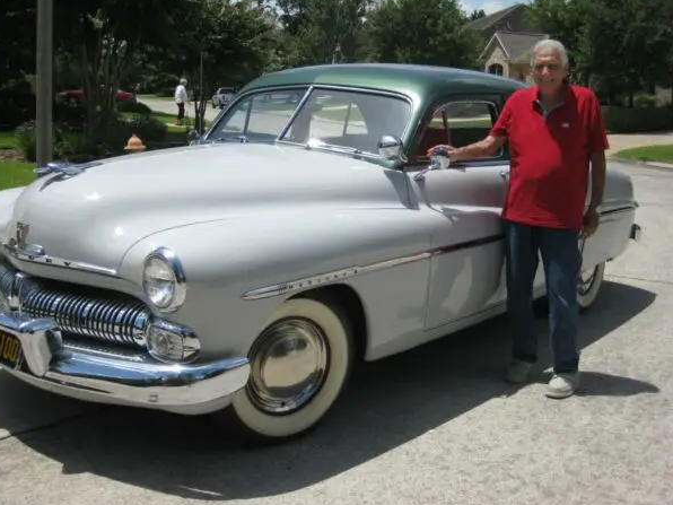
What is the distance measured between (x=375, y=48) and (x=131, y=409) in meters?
37.9

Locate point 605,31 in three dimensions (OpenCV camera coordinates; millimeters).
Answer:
(9425, -7747, 28951)

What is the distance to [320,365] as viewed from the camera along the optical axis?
3.76 meters

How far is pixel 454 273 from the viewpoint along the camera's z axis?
14.3ft

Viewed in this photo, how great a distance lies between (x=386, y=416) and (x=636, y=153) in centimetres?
1929

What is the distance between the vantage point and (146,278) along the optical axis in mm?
3207

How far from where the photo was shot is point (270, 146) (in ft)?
15.3

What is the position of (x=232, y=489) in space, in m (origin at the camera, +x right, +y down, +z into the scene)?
(-0.42, 0.94, 3.30)

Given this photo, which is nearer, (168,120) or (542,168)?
(542,168)

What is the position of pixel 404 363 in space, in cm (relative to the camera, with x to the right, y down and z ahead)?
(41, 66, 495)

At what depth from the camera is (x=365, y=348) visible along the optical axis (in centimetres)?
397

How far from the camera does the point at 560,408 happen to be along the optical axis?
427 centimetres

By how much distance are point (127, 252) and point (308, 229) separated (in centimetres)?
80

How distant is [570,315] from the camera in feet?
14.5

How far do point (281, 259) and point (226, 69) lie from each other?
19096mm

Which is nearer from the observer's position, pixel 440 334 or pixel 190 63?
pixel 440 334

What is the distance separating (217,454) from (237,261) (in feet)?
3.04

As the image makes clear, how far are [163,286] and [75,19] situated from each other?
12.4 meters

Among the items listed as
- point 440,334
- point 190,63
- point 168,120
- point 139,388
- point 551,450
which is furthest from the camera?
point 168,120

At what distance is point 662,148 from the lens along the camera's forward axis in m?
22.5

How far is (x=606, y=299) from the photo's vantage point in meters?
6.53

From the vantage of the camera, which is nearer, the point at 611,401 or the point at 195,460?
the point at 195,460

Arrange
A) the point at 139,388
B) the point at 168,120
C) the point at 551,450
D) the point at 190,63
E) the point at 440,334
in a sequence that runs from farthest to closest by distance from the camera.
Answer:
the point at 168,120
the point at 190,63
the point at 440,334
the point at 551,450
the point at 139,388
